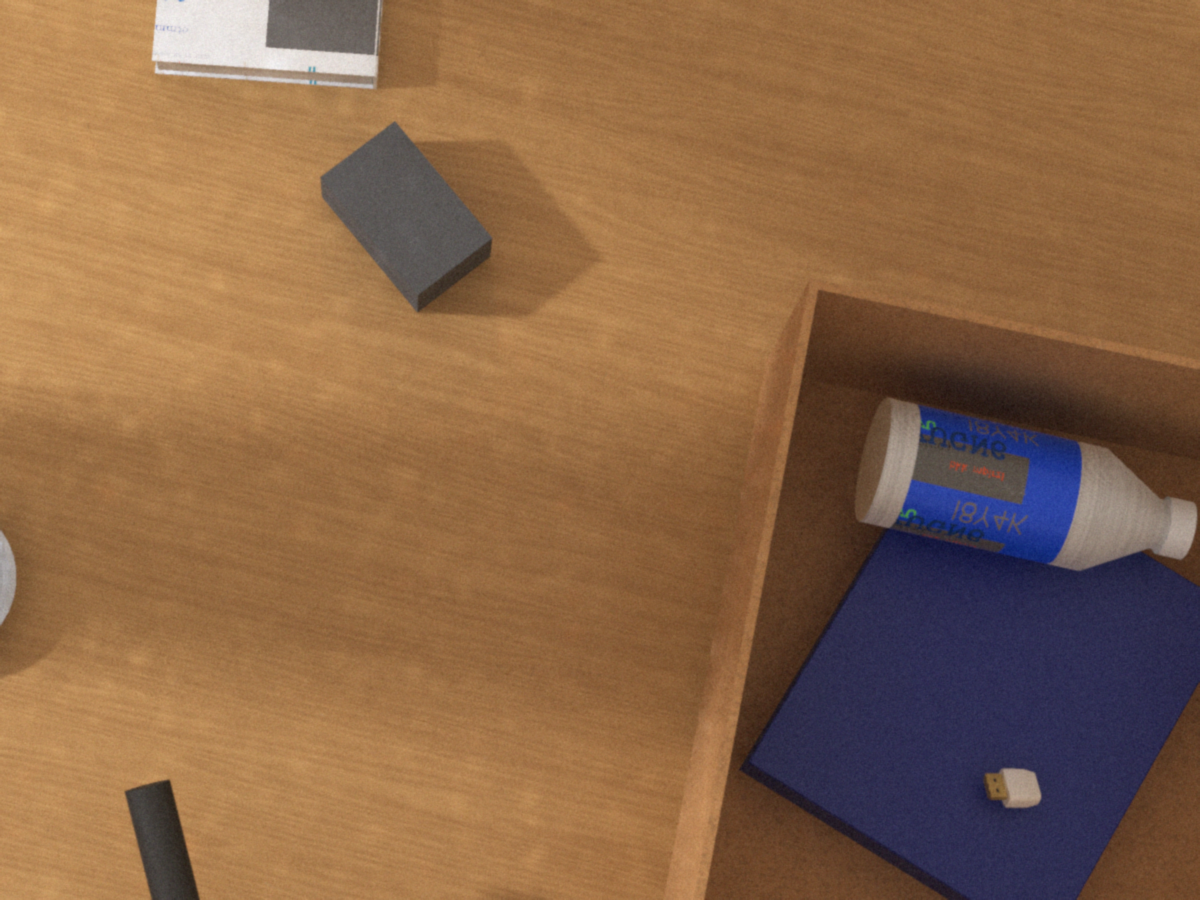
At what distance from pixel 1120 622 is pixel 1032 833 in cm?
11.9

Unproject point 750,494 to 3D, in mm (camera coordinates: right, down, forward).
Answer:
(77, 23, 1465)

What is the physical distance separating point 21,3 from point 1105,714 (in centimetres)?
69.1

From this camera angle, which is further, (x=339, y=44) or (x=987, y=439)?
(x=339, y=44)

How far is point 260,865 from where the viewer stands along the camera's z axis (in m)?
1.470

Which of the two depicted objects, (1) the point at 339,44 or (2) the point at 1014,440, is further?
(1) the point at 339,44

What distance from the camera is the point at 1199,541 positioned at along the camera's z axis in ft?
5.042

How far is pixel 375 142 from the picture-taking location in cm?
151.7

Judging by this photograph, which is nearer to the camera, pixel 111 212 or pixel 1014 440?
pixel 1014 440

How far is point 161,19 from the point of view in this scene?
153.9 cm

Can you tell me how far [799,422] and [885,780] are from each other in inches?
7.93

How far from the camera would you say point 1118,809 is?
4.804 feet

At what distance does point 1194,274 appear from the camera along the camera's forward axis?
1.571 m

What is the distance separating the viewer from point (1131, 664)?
148.1 cm

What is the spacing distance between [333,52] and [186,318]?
0.163 meters

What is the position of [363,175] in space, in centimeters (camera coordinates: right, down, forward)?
(-12.5, -14.5, 151.3)

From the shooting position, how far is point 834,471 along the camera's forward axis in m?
1.531
